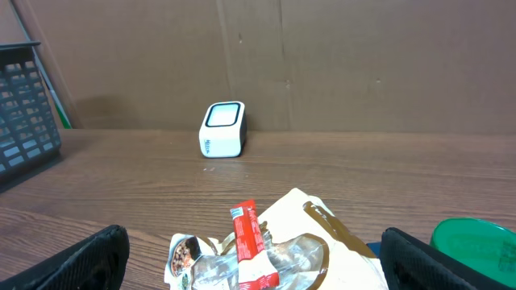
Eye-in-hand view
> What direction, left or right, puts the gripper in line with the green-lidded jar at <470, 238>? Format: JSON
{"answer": "right"}
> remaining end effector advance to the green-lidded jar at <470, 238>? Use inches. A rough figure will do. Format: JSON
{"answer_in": 3}
